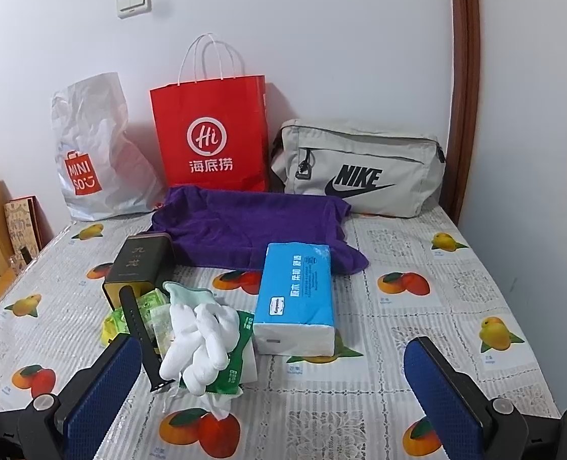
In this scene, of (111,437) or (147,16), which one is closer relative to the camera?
(111,437)

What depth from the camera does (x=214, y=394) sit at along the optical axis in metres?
0.254

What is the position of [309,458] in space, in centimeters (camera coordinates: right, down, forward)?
(2.6, 20.8, 22.9)

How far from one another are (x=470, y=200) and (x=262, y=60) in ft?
2.049

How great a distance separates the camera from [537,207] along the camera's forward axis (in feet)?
1.499

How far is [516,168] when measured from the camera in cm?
51.3

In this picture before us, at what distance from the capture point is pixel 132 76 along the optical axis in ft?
2.109

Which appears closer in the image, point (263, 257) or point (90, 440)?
point (90, 440)

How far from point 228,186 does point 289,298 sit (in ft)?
1.284

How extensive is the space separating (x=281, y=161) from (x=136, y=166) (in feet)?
1.044

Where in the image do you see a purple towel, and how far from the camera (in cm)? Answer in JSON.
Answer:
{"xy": [252, 227], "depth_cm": 58.5}

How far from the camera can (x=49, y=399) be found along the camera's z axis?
57 mm

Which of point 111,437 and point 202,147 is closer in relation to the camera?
point 111,437

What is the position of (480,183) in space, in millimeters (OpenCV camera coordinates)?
(491, -123, 659)

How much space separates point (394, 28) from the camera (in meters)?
0.599

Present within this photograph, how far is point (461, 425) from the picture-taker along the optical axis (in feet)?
0.204

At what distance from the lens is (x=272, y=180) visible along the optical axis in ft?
2.357

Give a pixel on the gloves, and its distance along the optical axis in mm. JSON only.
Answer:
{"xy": [200, 338], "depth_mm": 272}

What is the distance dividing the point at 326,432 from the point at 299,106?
0.665m

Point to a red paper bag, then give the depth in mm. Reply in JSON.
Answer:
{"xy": [216, 137], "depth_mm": 617}

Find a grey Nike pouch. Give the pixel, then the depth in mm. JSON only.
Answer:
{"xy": [357, 172], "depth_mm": 599}

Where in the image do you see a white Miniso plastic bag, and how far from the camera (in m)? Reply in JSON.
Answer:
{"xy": [98, 161], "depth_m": 0.543}
